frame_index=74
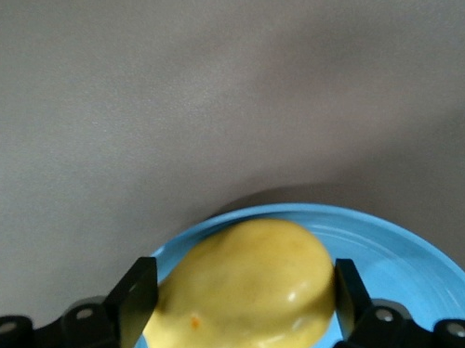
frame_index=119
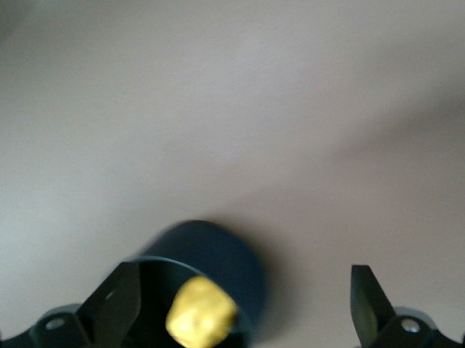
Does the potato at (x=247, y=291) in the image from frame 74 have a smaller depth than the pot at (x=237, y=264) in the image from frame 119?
Yes
